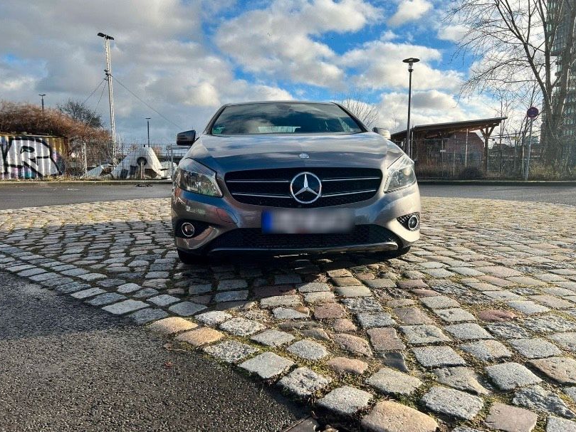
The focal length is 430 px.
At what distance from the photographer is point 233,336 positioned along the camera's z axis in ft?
7.70

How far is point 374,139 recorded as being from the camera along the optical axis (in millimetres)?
3936

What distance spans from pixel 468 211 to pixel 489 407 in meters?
7.02

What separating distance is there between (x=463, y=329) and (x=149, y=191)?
1361cm

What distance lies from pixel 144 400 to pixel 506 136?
69.4ft

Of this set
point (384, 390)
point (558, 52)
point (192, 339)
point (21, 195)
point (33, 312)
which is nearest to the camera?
point (384, 390)

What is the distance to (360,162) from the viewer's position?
3.22 m

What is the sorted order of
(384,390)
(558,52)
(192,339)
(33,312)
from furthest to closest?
(558,52) → (33,312) → (192,339) → (384,390)

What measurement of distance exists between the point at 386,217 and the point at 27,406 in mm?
2410

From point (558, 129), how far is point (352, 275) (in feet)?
71.2

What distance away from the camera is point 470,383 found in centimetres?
183

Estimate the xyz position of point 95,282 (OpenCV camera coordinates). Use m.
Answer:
(-1.53, 0.53, 3.44)

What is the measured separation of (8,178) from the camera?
2063 cm

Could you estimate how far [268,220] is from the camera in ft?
9.91

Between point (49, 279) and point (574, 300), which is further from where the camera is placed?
point (49, 279)

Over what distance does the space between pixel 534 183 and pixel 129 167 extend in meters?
18.6

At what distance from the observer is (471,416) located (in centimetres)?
160

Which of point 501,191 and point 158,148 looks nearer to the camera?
point 501,191

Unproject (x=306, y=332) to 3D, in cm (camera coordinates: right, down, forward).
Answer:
(10, 65, 239)

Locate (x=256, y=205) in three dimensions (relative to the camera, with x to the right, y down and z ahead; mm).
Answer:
(-221, -76, 3043)

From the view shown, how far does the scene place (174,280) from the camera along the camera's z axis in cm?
345

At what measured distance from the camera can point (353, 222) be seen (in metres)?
3.09
